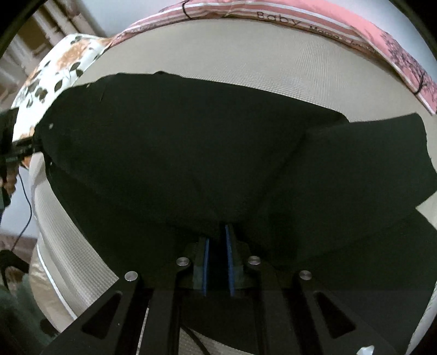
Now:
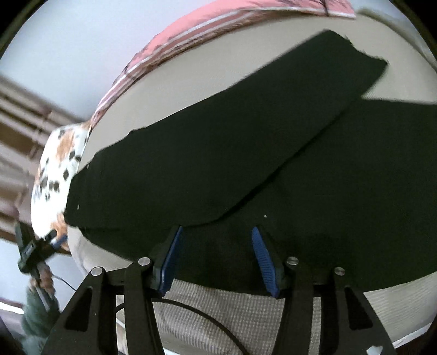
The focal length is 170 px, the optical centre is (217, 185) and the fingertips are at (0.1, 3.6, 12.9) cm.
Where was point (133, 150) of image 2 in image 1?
[154, 95]
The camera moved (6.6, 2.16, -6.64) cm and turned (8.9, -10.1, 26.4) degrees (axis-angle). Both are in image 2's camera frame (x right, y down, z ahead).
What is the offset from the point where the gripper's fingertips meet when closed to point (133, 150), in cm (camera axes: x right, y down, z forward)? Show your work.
Match in image 1: (154, 95)
Lens distortion: large, but it mostly cancels out here
With the camera's turn undone = (154, 95) rotated by (-8.9, 10.1, -26.4) degrees = (164, 156)
Disparity in x = 164 − 133 = 31 px
Pixels from centre = 164 − 217 = -53 px
Depth = (focal length × move right − pixels from centre × move ahead) ÷ disparity = (170 × 6.6 − (-53) × (-6.64)) ÷ 31 = (1122 − 351.92) ÷ 31 = 770.08 ÷ 31 = 24.8 cm
Right of the camera ≈ -13.8 cm
Down from the camera ≈ -5.7 cm
From the fingertips = (right, down, depth) − fingertips = (-13.8, -5.7, 24.8) − (0.1, 3.6, 12.9) = (-13.9, -9.3, 11.9) cm
Between the fingers? no
